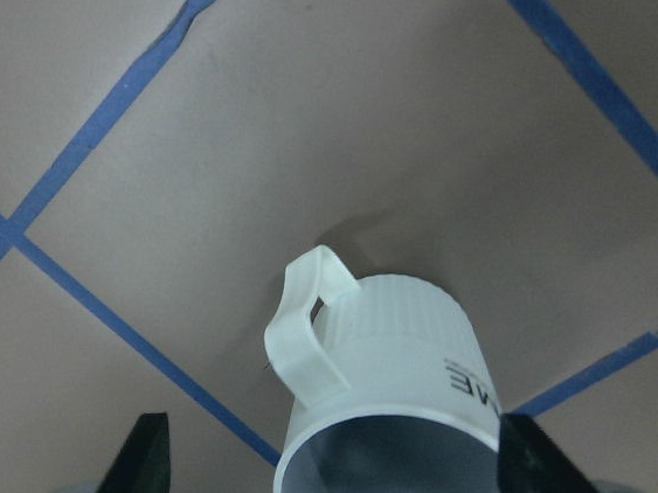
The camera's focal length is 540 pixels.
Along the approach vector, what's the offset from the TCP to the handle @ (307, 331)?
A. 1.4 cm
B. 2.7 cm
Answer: A.
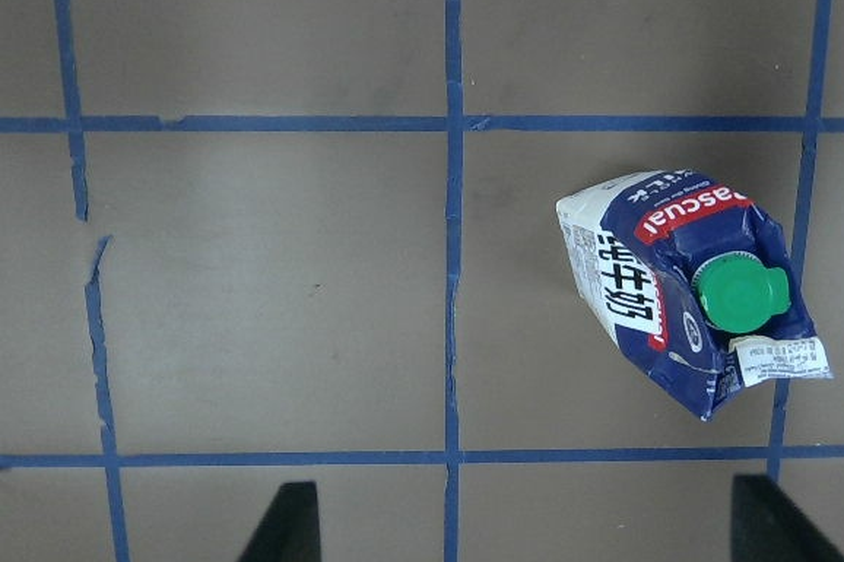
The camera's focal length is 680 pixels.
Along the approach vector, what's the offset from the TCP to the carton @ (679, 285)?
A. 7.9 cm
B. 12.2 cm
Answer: B.
